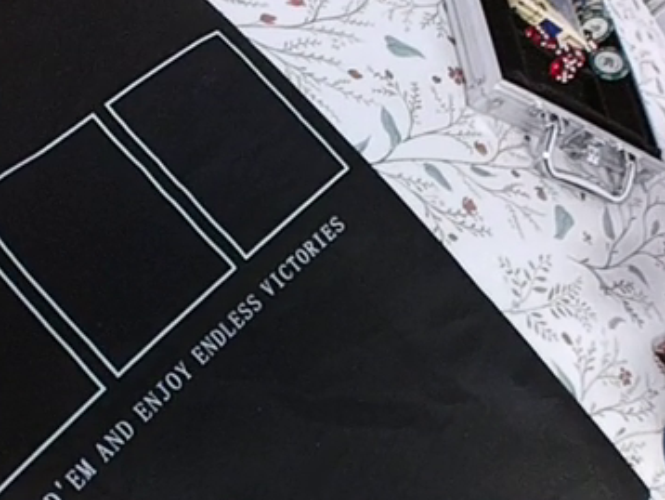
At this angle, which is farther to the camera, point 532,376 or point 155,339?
point 532,376

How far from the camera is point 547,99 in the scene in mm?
412

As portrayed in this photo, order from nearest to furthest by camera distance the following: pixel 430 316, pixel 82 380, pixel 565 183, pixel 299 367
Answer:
pixel 82 380
pixel 299 367
pixel 430 316
pixel 565 183

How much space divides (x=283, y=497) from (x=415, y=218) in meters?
0.153

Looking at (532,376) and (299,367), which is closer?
(299,367)

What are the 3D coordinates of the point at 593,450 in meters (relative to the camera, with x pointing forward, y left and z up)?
(0.319, -0.146, -0.109)

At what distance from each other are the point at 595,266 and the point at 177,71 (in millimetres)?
304

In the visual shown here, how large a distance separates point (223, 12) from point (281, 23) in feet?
0.120

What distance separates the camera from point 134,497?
0.211 m

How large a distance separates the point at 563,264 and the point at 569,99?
0.119 meters

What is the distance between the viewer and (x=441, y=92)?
40.8 cm

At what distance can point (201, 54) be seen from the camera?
296 millimetres

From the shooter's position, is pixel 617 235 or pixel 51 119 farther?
pixel 617 235

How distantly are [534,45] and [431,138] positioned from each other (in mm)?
180

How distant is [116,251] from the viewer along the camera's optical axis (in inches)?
9.68

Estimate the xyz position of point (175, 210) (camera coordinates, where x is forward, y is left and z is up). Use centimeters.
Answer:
(26.5, 6.7, 1.7)

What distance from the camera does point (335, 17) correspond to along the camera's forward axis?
38.6 centimetres

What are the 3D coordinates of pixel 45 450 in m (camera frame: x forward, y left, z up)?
(0.202, 0.103, -0.070)

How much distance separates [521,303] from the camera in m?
0.361

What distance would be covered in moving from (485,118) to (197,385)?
0.281 meters

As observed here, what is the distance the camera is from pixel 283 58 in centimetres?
34.7

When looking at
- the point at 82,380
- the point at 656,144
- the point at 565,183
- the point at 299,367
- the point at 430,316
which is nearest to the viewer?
the point at 82,380

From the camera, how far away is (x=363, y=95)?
1.203ft
